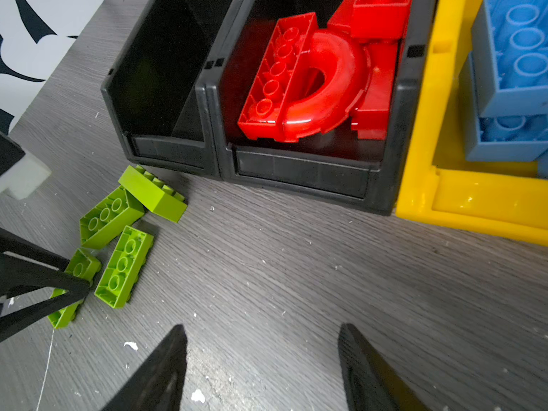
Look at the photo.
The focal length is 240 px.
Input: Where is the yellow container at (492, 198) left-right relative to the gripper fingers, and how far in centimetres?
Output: Right: 10.6 cm.
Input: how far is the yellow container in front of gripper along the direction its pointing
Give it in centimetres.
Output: Around 3.6 cm.
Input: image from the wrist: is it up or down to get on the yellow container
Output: Up.
